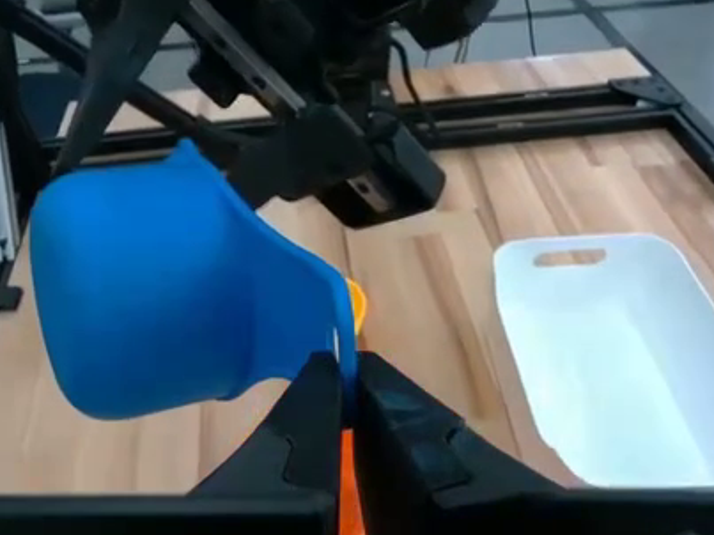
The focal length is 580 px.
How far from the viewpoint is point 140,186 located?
13.4 centimetres

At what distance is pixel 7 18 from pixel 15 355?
0.297 meters

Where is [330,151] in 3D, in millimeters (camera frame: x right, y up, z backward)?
(-10, 42, -208)

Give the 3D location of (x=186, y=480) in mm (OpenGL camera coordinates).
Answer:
(-121, -152, -394)

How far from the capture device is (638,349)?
1.592 feet

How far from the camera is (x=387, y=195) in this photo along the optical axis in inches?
9.21

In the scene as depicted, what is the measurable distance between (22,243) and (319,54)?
0.480 meters

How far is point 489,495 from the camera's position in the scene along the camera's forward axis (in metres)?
0.059

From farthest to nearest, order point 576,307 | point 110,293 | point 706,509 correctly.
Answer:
point 576,307 > point 110,293 > point 706,509

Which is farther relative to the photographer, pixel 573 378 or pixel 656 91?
pixel 656 91

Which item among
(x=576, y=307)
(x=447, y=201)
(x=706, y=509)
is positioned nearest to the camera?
(x=706, y=509)

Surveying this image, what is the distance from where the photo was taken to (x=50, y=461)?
0.398 metres

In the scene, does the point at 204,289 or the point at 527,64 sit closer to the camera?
the point at 204,289

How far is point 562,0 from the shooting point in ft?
9.675

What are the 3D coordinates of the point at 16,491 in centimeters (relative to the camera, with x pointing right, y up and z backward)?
(-24.3, -16.1, -38.1)

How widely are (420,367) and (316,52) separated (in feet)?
1.025

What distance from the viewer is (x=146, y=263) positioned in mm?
127

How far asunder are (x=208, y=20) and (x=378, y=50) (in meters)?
0.063

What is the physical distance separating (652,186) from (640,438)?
0.988ft

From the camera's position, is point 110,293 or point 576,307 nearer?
point 110,293

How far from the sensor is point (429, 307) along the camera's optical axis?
0.510 meters

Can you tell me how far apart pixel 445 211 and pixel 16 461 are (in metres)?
0.442

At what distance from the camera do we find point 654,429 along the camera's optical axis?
43.9cm
